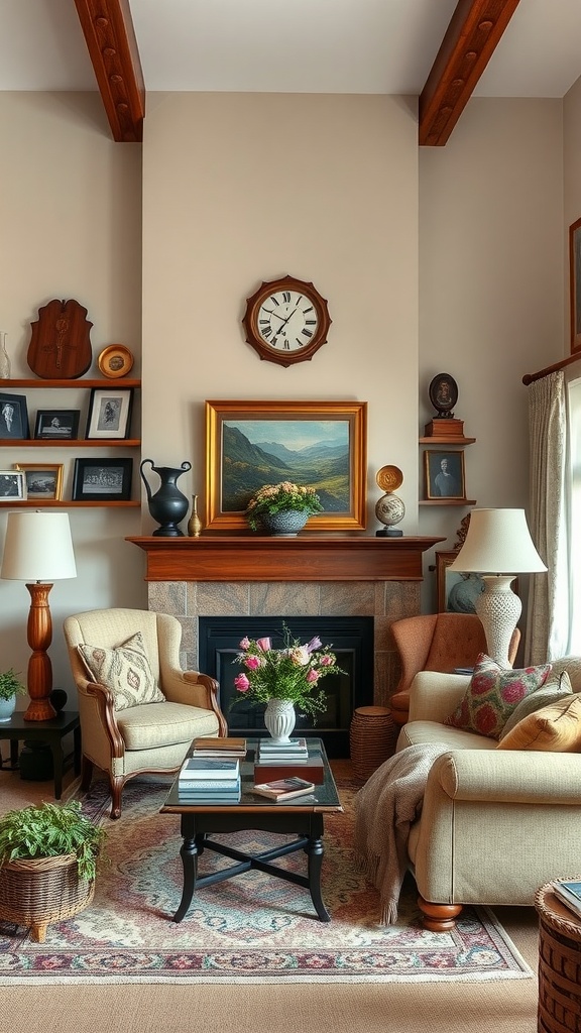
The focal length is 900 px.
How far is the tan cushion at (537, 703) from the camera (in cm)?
360.9
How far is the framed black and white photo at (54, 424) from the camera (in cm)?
571.9
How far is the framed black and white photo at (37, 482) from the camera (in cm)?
571.5
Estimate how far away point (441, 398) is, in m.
5.734
